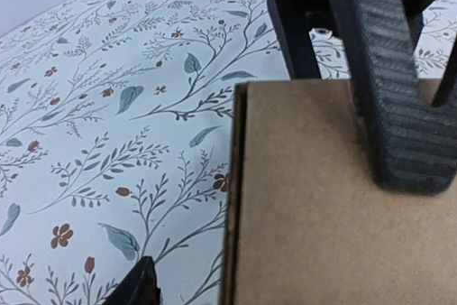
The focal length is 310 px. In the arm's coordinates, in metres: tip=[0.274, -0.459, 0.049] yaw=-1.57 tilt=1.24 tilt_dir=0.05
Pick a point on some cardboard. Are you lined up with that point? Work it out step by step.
Cardboard: pixel (333, 254)
Going straight down, the gripper lands at: (235, 300)
Offset right in the image ≈ 0.024 m
Offset up in the image ≈ -0.015 m, after correcting for the viewing angle (in raw pixels, the point is above the landing spot)
Image right, in the arm's axes = (cos(yaw), sin(yaw)) = (cos(-1.57), sin(-1.57)) = (0.001, -1.000)
Image up, in the arm's axes = (-sin(yaw), cos(yaw)) = (1.000, 0.001)
Move = offset right * image right + offset up * image up = 0.024 * (0.001, -1.000) + (-0.015) * (1.000, 0.001) = (-0.015, -0.024) m
New position = tip + move = (0.274, -0.459) + (-0.015, -0.024) = (0.259, -0.483) m
Length of the move = sqrt((-0.015)^2 + (-0.024)^2) = 0.028 m
Lined up (within 0.02 m)? 0.028 >= 0.02, so no
